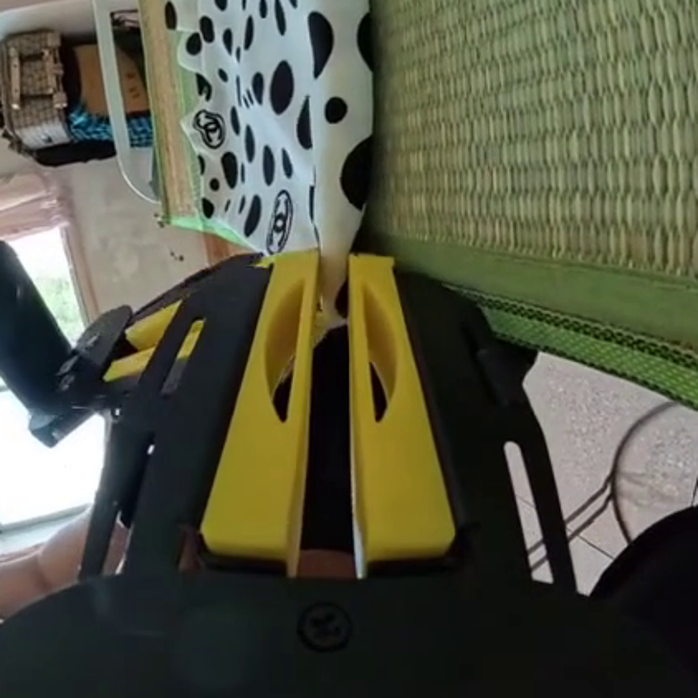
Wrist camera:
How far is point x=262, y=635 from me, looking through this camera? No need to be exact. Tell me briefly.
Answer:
It's about 2 inches away.
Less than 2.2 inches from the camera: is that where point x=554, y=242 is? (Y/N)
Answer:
N
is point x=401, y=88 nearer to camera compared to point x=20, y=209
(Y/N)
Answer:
Y
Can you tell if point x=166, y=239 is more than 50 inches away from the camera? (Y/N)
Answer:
Y
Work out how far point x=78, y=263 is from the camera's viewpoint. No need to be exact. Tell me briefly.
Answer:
The camera is 111 inches from point x=78, y=263.
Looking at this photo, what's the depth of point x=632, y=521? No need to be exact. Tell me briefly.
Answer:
The depth is 32 inches.
